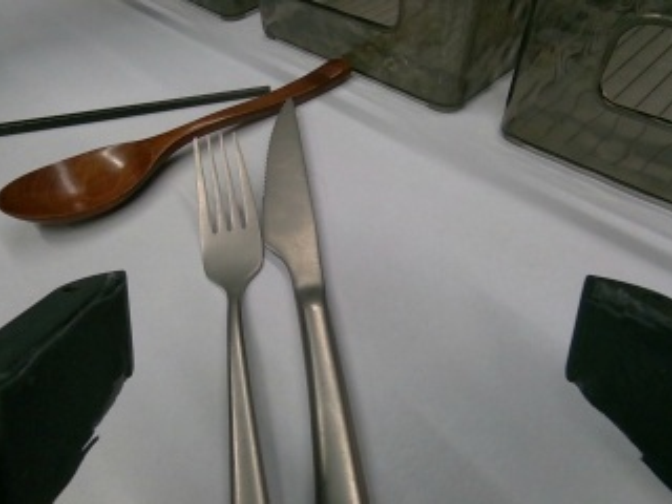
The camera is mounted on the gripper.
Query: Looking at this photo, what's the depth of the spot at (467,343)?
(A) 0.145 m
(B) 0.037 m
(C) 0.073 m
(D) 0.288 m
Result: A
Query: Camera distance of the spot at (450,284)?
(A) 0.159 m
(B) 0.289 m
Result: A
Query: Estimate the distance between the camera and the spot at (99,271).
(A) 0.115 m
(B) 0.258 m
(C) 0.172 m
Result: C
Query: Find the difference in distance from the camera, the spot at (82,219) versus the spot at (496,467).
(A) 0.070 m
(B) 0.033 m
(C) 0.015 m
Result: A
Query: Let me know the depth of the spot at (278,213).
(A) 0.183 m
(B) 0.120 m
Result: A
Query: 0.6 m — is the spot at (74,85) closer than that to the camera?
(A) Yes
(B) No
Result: A
